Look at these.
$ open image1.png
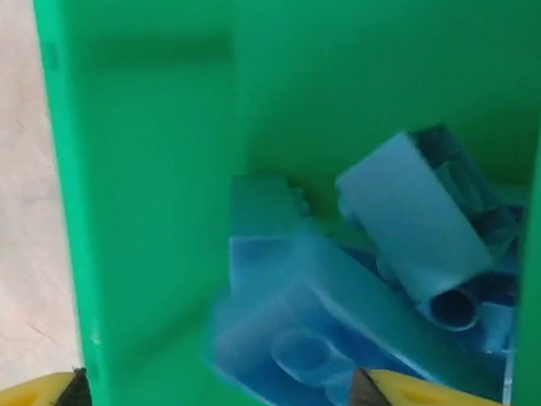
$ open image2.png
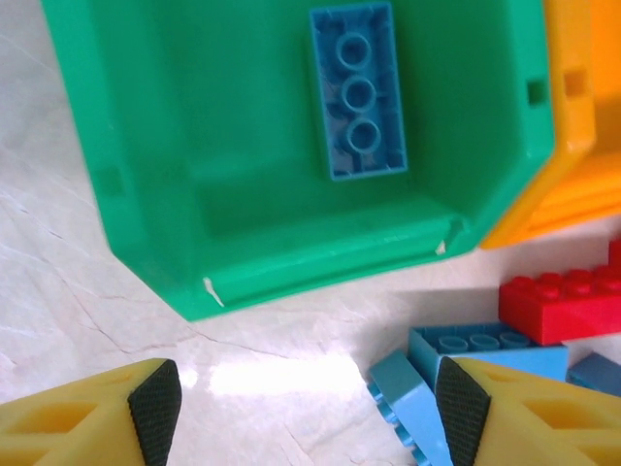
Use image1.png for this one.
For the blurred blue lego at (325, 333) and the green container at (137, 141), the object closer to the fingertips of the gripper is the blurred blue lego.
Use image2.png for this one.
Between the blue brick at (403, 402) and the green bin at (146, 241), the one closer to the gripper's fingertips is the green bin.
